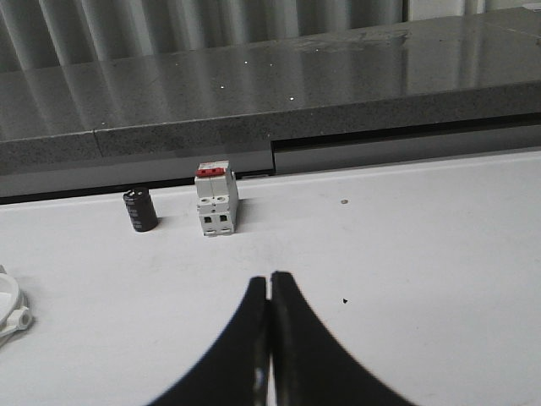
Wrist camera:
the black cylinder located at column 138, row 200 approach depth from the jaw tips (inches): 13.5
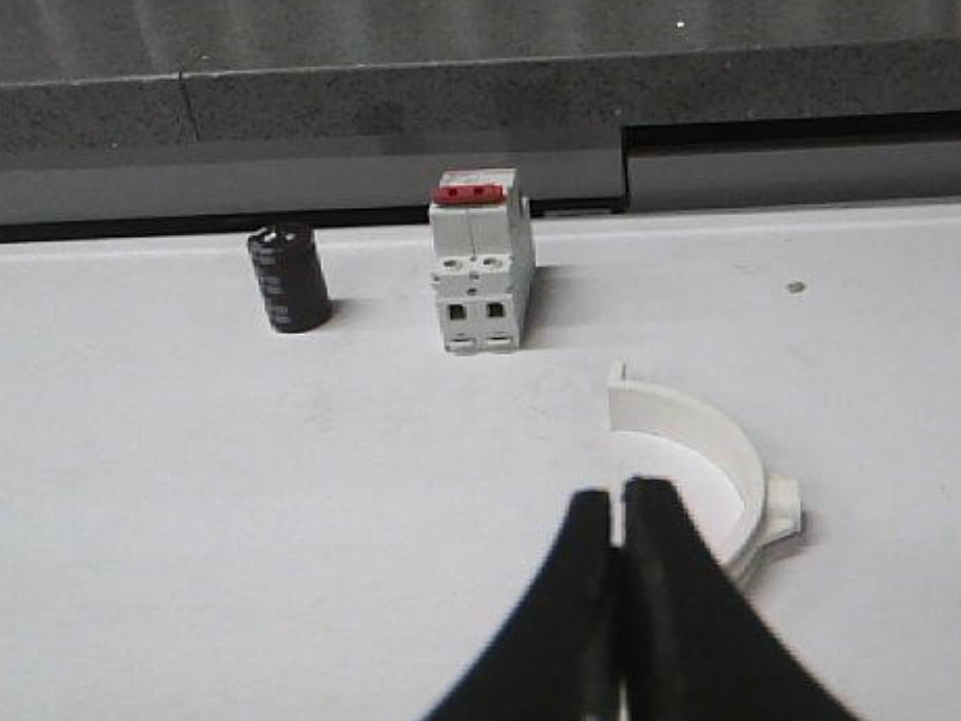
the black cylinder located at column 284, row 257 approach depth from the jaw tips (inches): 13.6
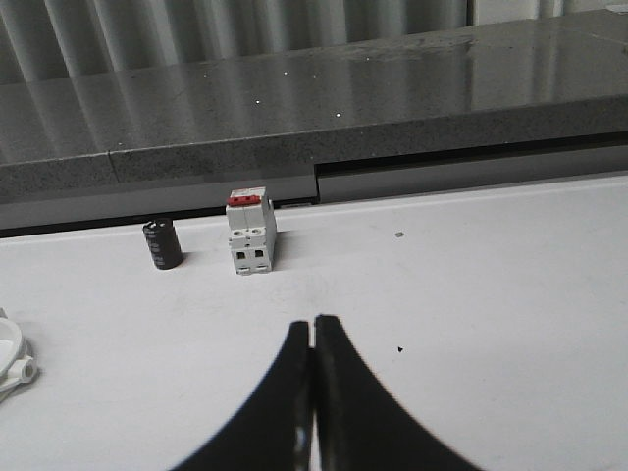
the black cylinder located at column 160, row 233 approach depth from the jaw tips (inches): 13.5
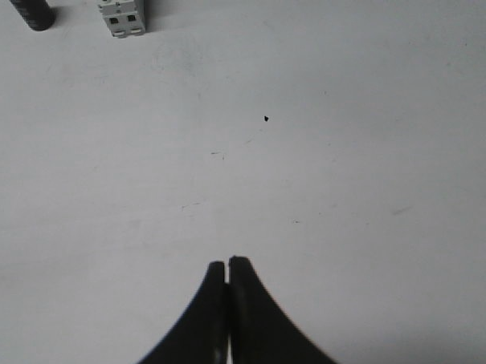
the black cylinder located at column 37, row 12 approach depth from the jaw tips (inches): 13.2
